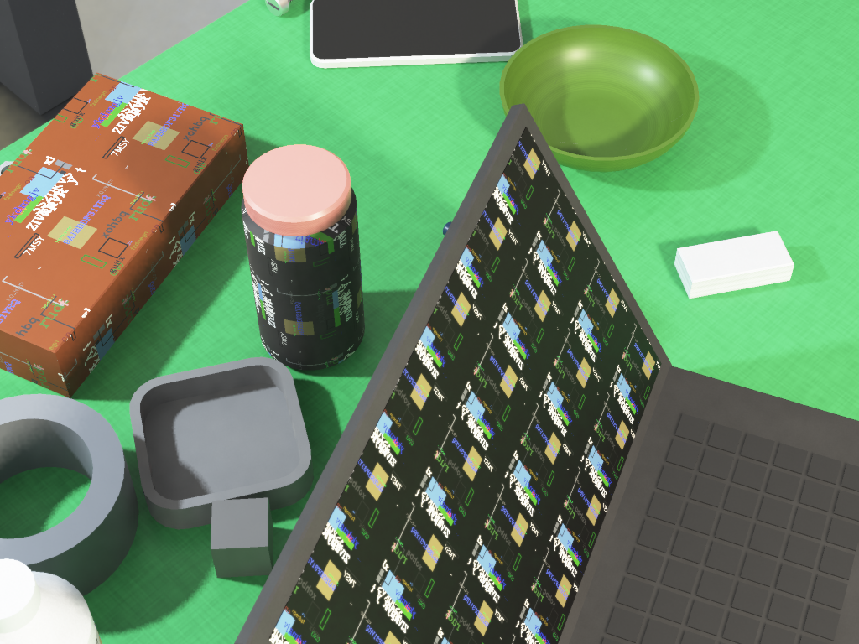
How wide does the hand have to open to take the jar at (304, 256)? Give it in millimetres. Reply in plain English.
The estimated width of the jar at (304, 256) is 62 millimetres.
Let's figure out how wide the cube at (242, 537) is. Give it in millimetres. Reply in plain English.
Side to side, the width of the cube at (242, 537) is about 33 millimetres.
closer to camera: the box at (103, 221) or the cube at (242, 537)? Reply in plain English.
Comparing the box at (103, 221) and the cube at (242, 537), the smaller distance from the camera belongs to the cube.
